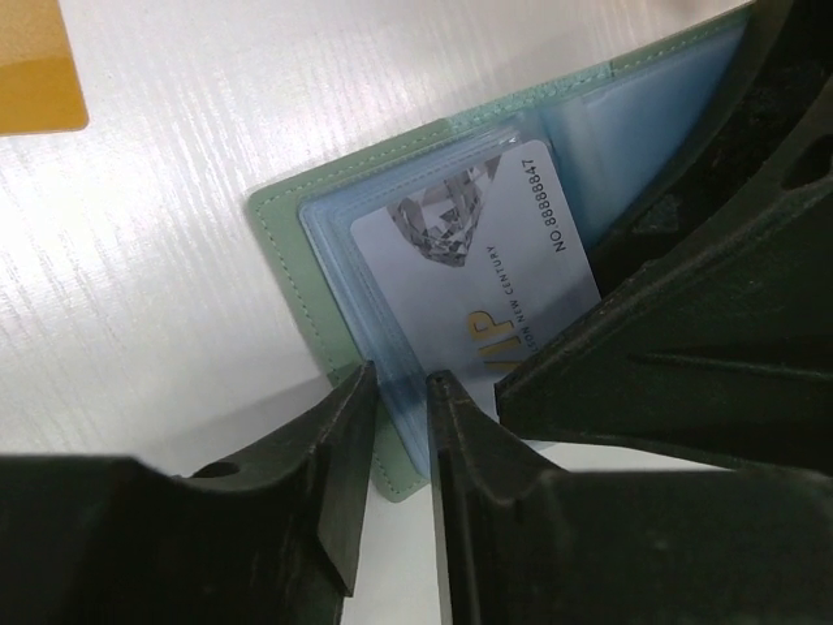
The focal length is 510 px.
Question: Turn this picture through a half turn: is the card holder at column 608, row 123 then on the left or right of it? Answer in JSON.
Answer: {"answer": "left"}

Question: Could a small rightward step, from the camera's view, help line the gripper up with the gold card at column 42, row 100? Answer in JSON.
Answer: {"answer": "no"}

Question: Which side, left or right, should the arm veer to avoid clipping the card holder at column 608, row 123? Answer in JSON.
Answer: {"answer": "left"}

Question: If the gold card at column 42, row 100 is the target, which direction of camera turn would correct the aim, left or right? Answer in JSON.
Answer: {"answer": "left"}

